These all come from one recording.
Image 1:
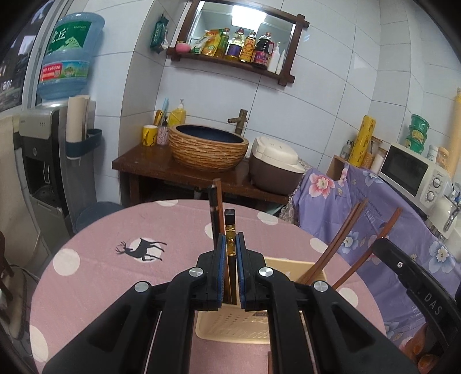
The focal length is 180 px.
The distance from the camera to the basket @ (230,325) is 160 mm.
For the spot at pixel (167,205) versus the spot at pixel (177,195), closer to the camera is the spot at pixel (167,205).
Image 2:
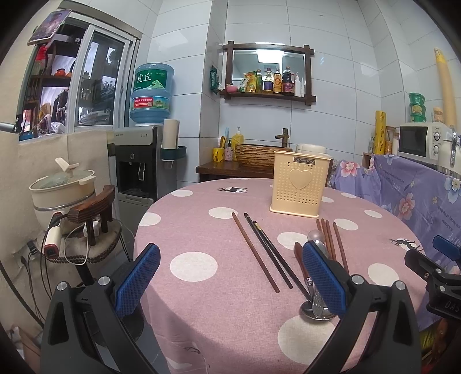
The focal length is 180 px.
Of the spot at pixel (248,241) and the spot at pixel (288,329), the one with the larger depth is the spot at pixel (248,241).
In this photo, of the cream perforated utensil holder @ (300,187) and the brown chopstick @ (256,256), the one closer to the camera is the brown chopstick.
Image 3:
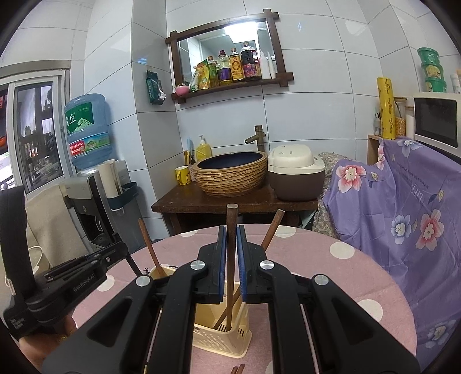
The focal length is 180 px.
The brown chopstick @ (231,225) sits 124 mm from the camera.
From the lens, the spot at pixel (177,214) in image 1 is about 463 mm away.
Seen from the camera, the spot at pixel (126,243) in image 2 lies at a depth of 1093 mm.
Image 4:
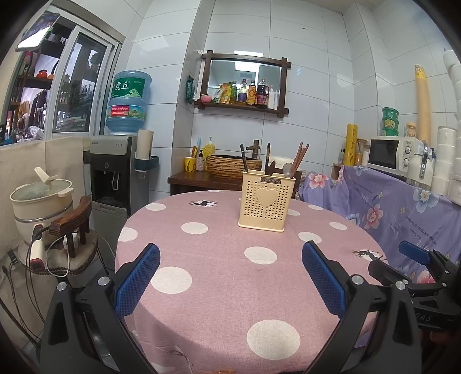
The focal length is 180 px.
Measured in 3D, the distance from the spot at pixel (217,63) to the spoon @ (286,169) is 1371 mm.
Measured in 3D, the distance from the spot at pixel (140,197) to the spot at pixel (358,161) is 1652 mm.
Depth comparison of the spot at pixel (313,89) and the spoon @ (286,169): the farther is the spot at pixel (313,89).
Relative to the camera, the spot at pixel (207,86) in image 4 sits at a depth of 1326 mm.
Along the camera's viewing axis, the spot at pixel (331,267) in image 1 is 410 mm out.
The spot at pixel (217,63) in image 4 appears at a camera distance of 1265 mm.
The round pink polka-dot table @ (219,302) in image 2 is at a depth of 181 mm.
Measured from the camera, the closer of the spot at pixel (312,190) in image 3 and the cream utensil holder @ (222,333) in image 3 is the cream utensil holder @ (222,333) in image 3.
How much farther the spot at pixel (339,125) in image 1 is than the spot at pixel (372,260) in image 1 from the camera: 448 mm.
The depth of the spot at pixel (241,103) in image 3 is 1013 mm.
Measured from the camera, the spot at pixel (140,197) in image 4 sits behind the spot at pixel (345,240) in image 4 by 603 mm.
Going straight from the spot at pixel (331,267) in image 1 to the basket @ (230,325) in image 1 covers 384 mm.
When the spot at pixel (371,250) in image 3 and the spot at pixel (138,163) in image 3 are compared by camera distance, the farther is the spot at pixel (138,163) in image 3.
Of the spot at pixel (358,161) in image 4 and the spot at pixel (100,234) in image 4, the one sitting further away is the spot at pixel (358,161) in image 4.
